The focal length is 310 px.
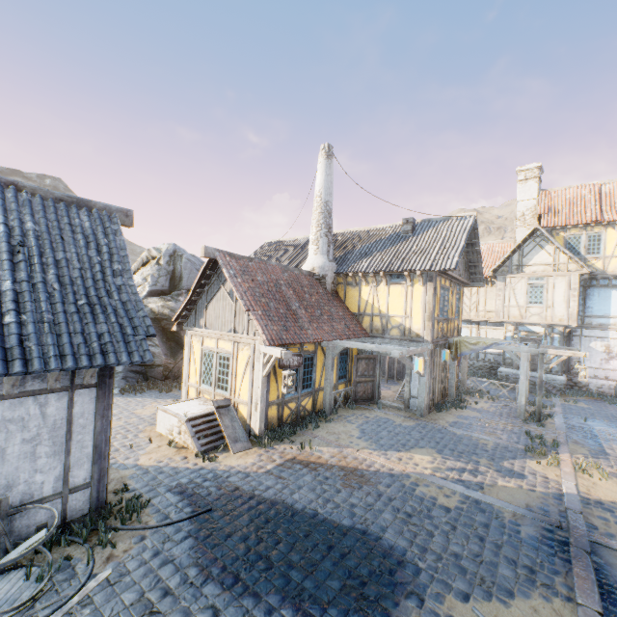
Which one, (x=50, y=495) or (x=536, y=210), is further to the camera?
(x=536, y=210)

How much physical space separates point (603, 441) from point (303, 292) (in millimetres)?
12052

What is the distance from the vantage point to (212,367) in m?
10.7

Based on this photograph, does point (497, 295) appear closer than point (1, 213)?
No

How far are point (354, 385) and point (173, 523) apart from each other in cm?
895

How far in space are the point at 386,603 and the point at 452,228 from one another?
535 inches

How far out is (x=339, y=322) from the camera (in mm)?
13172

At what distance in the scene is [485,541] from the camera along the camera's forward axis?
5.61 meters

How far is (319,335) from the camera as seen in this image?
35.8 feet

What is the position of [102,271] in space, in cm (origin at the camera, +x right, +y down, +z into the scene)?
(-396, -71, 594)

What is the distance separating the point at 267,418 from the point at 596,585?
24.6ft

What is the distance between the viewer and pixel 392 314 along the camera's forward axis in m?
13.5

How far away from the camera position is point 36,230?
549 centimetres

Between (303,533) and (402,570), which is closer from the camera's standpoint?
(402,570)

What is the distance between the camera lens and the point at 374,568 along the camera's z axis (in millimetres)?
4871

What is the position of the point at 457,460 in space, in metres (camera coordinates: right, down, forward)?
(4.22, 4.31, 8.75)

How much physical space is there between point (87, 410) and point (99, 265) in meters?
2.67

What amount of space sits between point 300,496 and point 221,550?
2.02 m

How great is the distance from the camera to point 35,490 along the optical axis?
496 cm

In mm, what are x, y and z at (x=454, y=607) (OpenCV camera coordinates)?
(2029, 4158, 4285)

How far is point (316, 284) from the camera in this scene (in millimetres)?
14227

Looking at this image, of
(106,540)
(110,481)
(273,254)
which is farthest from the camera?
(273,254)

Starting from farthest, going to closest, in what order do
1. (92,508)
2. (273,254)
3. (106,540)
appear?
(273,254) > (92,508) > (106,540)
